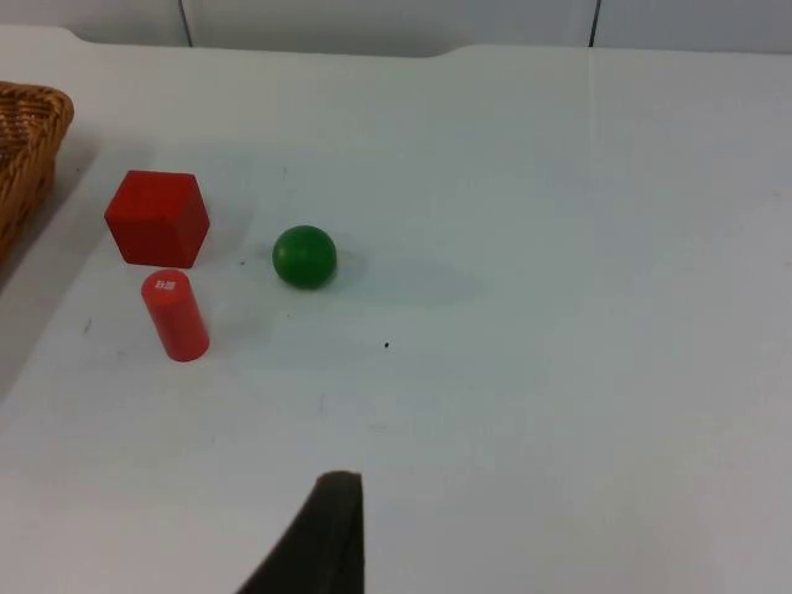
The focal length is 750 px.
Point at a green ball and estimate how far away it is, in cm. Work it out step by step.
Pixel: (303, 253)
Edges: (272, 257), (335, 257)
Apparent span = 335 - 272 = 63 px
Actual span ~ 4.2 cm
Distance = focal length * actual span / apparent span = 750 * 4.2 / 63 = 50.0 cm
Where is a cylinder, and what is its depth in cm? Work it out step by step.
Pixel: (168, 297)
Edges: (154, 323), (197, 308)
Apparent span = sqrt((197 - 154)**2 + (323 - 308)**2) = 46 px
Actual span ~ 2.7 cm
Distance = focal length * actual span / apparent span = 750 * 2.7 / 46 = 44.0 cm
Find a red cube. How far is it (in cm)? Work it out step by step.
Pixel: (155, 215)
Edges: (105, 216), (208, 222)
Apparent span = sqrt((208 - 105)**2 + (222 - 216)**2) = 103 px
Actual span ~ 7.3 cm
Distance = focal length * actual span / apparent span = 750 * 7.3 / 103 = 53.2 cm
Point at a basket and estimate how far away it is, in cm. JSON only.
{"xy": [37, 114], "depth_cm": 57.5}
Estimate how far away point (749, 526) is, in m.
0.404
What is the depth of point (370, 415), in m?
0.457
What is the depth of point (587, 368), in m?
0.476
